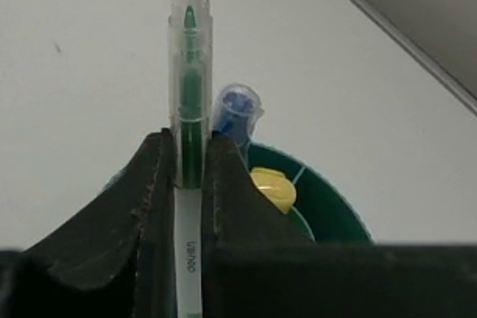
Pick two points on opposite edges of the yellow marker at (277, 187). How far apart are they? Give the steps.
Actual span ~ 2.1 cm
Endpoints: (257, 167), (293, 203)
Span in the image = sqrt((293 - 257)**2 + (203 - 167)**2) = 51 px
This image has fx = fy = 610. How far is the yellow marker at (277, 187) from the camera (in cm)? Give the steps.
Distance from the camera = focal length * actual span / span in the image = 610 * 2.1 / 51 = 25.1 cm
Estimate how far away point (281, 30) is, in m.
0.54
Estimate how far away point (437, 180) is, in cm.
46.5
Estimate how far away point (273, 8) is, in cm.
55.5
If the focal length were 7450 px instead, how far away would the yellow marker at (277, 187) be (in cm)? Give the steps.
Distance from the camera = focal length * actual span / span in the image = 7450 * 2.1 / 51 = 306.8 cm
